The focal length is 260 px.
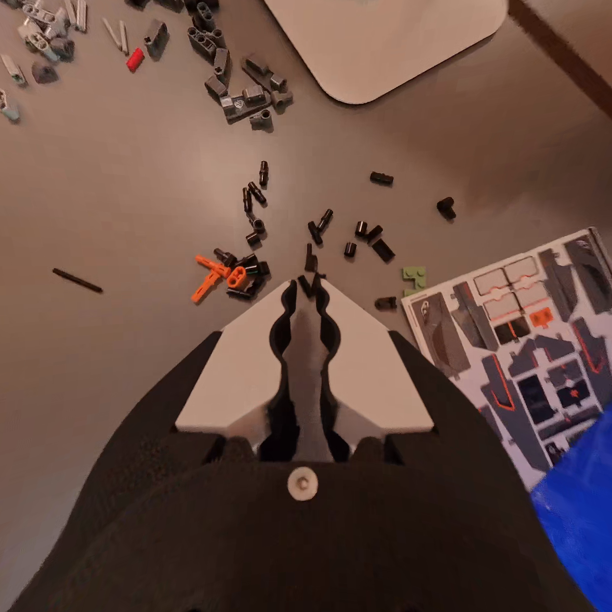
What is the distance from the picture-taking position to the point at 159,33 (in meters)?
0.183

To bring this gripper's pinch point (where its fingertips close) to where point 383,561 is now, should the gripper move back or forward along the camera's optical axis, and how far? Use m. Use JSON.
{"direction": "back", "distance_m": 0.112}

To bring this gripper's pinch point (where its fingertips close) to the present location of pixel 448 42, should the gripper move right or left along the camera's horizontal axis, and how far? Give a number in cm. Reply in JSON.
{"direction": "right", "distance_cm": 10.8}

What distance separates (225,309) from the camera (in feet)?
0.572

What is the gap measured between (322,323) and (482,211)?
16.7cm

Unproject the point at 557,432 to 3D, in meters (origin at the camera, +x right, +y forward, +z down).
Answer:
(0.173, 0.176, 0.087)

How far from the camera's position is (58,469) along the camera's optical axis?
0.161 meters

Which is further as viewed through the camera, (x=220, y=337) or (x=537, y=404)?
(x=537, y=404)

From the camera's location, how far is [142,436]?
61 mm

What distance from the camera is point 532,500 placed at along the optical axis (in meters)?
0.166

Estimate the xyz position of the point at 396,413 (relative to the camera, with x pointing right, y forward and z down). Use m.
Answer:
(0.024, 0.067, 0.028)

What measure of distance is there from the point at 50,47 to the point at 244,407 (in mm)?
280

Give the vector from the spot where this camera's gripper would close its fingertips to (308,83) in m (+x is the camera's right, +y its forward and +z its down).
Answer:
(0.001, 0.039, -0.151)

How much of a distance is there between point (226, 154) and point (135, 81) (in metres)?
0.084

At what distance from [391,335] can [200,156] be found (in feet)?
0.597

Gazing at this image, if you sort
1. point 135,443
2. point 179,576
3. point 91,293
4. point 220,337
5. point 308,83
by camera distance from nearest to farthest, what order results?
point 179,576
point 135,443
point 220,337
point 91,293
point 308,83

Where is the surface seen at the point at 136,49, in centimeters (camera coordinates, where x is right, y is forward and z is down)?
(-12.0, 18.2, -18.2)

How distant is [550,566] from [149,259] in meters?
0.211

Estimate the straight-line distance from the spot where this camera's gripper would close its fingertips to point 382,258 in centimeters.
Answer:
6.4

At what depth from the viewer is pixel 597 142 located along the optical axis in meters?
0.198

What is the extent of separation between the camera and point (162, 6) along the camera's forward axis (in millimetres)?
190

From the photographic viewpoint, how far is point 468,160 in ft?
0.630

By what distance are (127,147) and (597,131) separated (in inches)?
13.86

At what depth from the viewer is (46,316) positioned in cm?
16.8

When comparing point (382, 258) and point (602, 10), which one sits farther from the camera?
point (602, 10)

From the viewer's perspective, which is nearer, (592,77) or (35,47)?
(35,47)

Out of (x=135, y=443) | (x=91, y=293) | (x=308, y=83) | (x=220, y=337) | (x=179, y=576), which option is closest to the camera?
(x=179, y=576)
